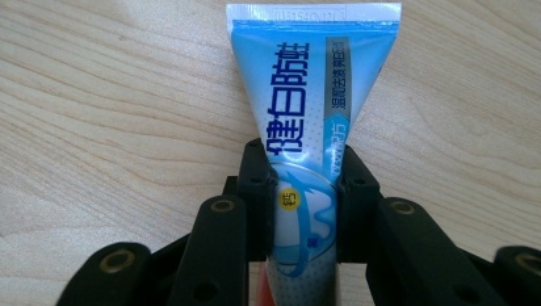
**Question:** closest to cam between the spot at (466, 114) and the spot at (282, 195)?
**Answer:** The spot at (282, 195)

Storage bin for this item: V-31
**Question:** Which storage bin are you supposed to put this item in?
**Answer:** It should go in storage bin V-31.

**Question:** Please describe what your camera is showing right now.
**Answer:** Black gripper fingers are closed around a blue and white toothpaste tube with Chinese lettering, above a pale wood-grain surface.

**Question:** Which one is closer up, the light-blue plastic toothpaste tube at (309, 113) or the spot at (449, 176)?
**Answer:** The light-blue plastic toothpaste tube at (309, 113)

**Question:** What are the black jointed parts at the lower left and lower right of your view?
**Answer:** They are the fingers of my gripper.

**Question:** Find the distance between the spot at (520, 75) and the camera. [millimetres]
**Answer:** 131mm

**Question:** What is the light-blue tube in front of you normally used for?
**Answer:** It holds toothpaste to squeeze out for brushing teeth.

